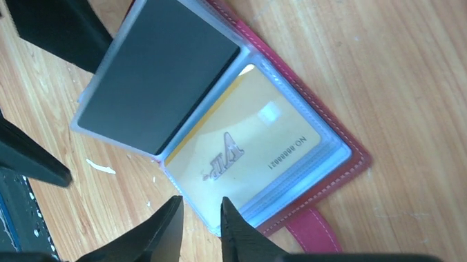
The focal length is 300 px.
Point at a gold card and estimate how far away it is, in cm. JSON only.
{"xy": [251, 137], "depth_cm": 16.0}
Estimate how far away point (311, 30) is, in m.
0.148
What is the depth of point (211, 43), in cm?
15.0
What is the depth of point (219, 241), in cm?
20.2
